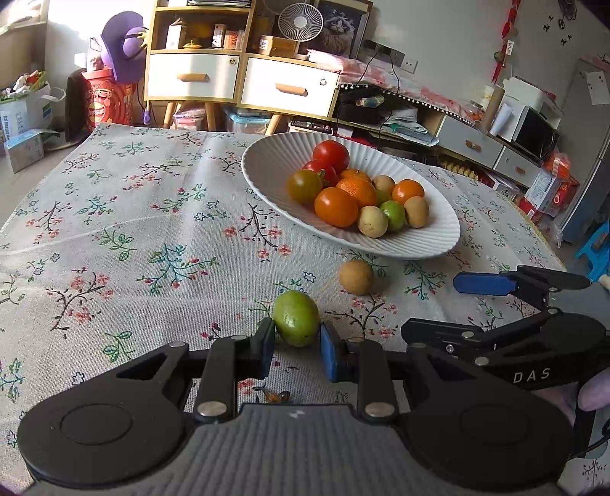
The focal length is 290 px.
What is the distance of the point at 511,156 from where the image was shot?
3.981 ft

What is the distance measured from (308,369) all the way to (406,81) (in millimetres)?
1303

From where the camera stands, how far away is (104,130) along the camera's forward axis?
12.46 inches

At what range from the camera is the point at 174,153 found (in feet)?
0.966

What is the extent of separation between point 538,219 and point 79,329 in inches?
87.62

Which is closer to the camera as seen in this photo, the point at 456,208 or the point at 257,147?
the point at 257,147

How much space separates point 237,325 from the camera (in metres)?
0.164

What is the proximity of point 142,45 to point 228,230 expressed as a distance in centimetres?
112.8

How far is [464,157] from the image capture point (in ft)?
4.007

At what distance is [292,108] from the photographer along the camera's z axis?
1023mm

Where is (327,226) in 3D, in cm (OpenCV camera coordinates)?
(2.4, -2.6, 21.4)

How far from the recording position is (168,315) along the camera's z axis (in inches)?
6.14

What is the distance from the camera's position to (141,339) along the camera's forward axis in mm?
142

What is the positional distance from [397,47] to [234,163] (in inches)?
53.18

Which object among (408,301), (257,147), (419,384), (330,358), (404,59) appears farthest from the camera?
(404,59)

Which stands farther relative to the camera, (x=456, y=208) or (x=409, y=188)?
(x=456, y=208)

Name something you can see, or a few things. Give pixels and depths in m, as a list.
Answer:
- green fruit [297,323]: 0.143 m
- loose round brown fruit [356,277]: 0.191 m
- white ribbed plate [266,160]: 0.252 m
- small orange-brown scrap [274,396]: 0.137 m
- yellow-and-white drawer cabinet [243,80]: 0.912 m

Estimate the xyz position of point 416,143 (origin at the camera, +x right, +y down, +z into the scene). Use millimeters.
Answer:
(544, -531, 1127)
